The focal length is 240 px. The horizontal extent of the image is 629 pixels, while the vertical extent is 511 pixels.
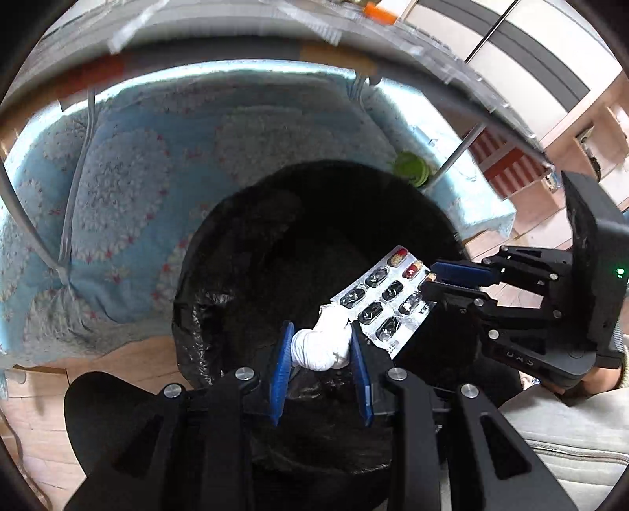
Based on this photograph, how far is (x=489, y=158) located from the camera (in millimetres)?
353

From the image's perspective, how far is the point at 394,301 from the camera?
6.73 inches

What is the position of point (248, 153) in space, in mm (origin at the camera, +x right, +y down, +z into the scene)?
(-111, -176, 328)

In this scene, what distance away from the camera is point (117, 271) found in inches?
8.84

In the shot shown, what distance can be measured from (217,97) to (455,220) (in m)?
0.58

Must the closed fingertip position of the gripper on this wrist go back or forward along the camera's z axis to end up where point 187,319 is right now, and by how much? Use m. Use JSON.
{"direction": "back", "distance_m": 0.027}

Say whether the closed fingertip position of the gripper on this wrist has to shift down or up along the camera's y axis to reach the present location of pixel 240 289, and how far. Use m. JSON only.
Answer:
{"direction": "up", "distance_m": 0.024}

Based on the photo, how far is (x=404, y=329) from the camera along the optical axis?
160 mm

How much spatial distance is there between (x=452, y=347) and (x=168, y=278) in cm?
32.3

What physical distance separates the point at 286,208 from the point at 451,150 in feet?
2.30

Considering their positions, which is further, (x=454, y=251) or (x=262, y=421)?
(x=454, y=251)

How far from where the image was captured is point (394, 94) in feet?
1.99

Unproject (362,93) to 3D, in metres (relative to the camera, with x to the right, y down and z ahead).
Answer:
(0.121, -0.510, 0.560)

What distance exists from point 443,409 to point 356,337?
0.05 meters

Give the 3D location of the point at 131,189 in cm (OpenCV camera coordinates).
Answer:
(-26.8, -11.2, 25.0)

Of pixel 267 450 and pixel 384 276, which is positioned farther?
pixel 384 276

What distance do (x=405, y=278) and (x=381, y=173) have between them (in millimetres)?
88

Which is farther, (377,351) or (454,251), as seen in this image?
(454,251)

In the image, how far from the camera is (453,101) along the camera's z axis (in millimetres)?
69

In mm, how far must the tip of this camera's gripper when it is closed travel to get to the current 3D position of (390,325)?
57

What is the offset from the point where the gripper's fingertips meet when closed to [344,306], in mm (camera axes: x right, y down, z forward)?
(17, -8, 34)

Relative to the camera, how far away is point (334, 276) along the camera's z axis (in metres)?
0.29

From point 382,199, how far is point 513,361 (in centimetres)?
16.8

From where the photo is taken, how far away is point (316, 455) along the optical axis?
121 millimetres

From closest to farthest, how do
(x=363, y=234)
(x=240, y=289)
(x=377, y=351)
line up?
(x=377, y=351) < (x=240, y=289) < (x=363, y=234)

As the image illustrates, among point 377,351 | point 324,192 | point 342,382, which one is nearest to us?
point 377,351

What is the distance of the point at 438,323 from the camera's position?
22.8 centimetres
